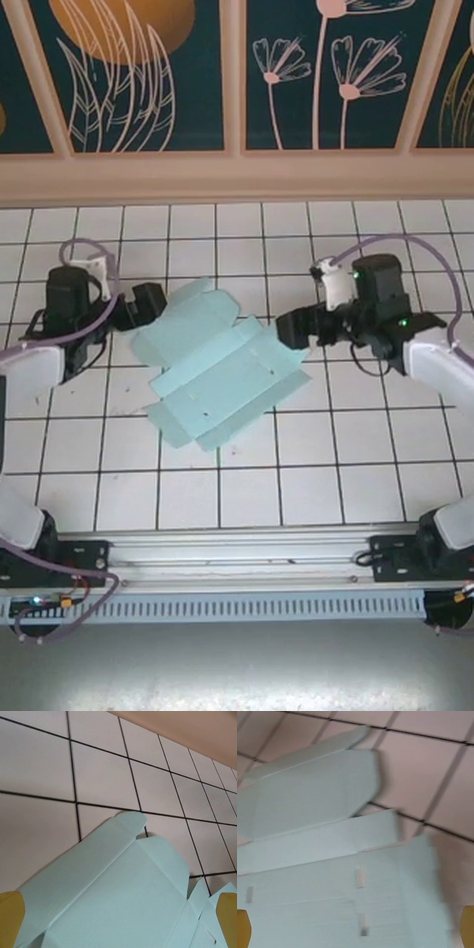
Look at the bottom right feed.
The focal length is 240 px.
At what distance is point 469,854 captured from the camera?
0.700ft

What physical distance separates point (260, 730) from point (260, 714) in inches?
1.76

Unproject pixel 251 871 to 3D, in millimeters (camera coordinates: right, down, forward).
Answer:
(-134, 54, 298)

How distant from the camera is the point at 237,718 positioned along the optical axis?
0.458 m

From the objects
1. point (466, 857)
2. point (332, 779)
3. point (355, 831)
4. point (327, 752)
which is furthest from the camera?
point (327, 752)

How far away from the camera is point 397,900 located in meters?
0.221

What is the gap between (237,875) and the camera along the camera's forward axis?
30.5 cm

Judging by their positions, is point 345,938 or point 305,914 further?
point 305,914

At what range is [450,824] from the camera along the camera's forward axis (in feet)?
0.751

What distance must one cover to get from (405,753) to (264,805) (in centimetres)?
20.7

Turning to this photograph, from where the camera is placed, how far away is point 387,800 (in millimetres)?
265

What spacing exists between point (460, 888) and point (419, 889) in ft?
0.112

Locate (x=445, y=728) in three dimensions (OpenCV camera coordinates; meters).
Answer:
(0.103, -0.115, 0.272)

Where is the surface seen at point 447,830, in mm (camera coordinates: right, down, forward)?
(88, 1, 228)

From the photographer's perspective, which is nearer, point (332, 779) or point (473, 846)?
point (473, 846)

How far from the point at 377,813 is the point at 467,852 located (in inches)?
3.89

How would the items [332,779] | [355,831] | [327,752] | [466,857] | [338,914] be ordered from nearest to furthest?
1. [466,857]
2. [338,914]
3. [355,831]
4. [332,779]
5. [327,752]

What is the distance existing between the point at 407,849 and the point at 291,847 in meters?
0.142

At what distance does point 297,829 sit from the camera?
296 mm

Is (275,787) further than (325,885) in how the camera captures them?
Yes

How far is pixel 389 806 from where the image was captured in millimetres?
261

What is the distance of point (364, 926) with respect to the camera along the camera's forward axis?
0.222 meters
